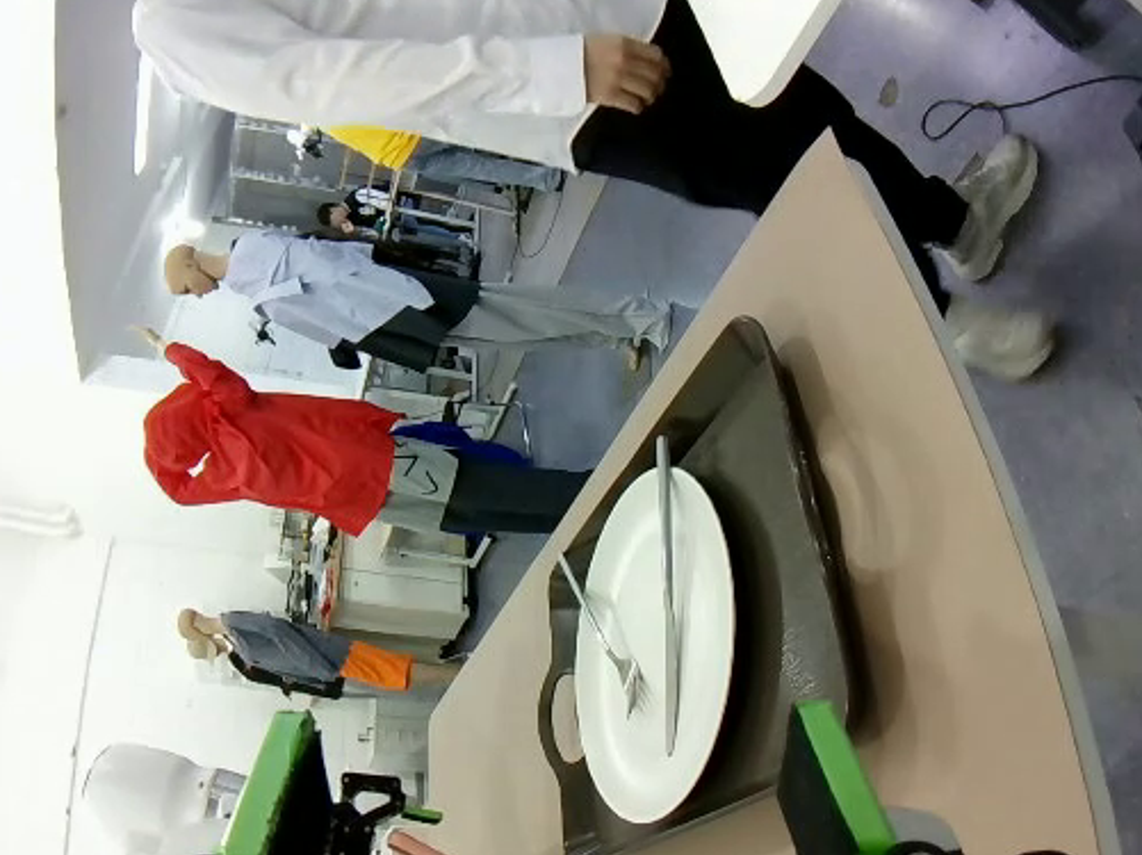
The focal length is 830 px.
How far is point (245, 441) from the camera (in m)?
2.491
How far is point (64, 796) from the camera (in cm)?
435.3
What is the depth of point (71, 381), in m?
4.369
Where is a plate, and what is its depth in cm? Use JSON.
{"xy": [653, 646], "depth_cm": 59.7}
